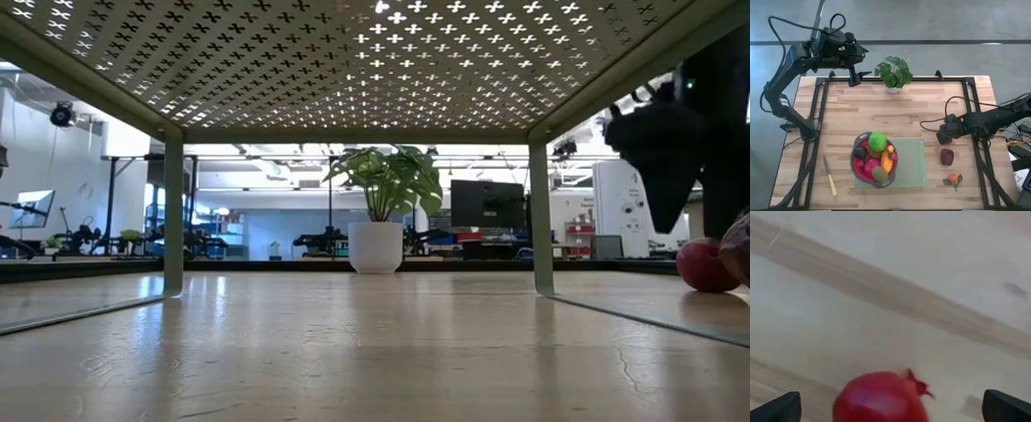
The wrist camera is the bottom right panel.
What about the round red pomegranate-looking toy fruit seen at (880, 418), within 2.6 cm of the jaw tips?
yes
